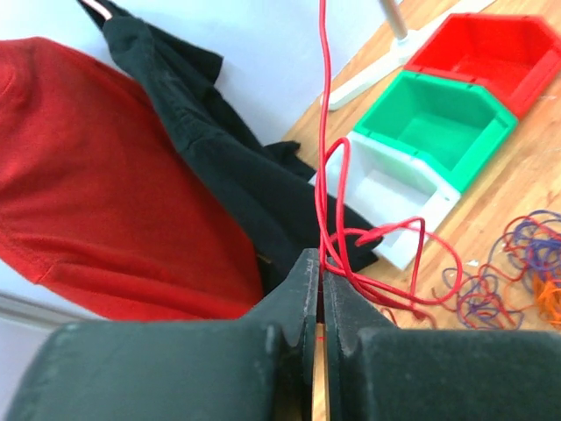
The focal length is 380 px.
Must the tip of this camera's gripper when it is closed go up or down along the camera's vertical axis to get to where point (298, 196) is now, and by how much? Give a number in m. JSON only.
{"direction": "up", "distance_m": 0.031}

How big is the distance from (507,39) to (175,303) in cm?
54.4

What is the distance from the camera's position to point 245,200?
0.962 feet

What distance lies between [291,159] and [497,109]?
0.37m

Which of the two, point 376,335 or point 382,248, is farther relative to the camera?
point 382,248

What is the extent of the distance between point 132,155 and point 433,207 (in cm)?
37.1

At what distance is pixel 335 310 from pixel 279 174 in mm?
220

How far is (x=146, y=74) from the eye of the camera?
27.1 cm

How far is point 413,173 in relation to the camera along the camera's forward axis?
1.556 feet

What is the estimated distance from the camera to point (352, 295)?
9.9 centimetres

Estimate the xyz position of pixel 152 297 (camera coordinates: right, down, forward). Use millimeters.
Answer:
(-100, 69, 310)

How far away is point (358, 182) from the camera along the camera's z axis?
592mm

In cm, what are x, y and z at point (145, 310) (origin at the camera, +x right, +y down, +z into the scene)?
(-10.1, 7.6, 29.9)

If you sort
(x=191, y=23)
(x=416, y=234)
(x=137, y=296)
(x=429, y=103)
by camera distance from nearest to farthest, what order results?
1. (x=137, y=296)
2. (x=416, y=234)
3. (x=429, y=103)
4. (x=191, y=23)

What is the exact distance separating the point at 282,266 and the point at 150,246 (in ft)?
0.42

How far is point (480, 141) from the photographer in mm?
447

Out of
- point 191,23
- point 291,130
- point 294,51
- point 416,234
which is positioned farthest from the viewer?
point 291,130

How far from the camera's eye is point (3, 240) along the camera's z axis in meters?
0.26

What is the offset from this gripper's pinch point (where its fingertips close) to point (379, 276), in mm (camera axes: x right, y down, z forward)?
(117, 68, 344)

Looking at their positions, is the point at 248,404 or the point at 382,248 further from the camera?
the point at 382,248

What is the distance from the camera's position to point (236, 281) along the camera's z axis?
439mm

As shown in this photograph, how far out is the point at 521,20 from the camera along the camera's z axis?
46.0 cm

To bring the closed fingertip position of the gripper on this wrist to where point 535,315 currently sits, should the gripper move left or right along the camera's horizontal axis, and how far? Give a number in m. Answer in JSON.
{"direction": "right", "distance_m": 0.246}

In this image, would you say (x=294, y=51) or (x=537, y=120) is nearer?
(x=537, y=120)

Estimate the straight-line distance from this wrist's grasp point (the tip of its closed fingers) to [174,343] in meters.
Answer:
0.12

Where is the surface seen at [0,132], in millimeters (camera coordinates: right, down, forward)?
(-222, -62, 327)

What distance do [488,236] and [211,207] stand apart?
367 mm
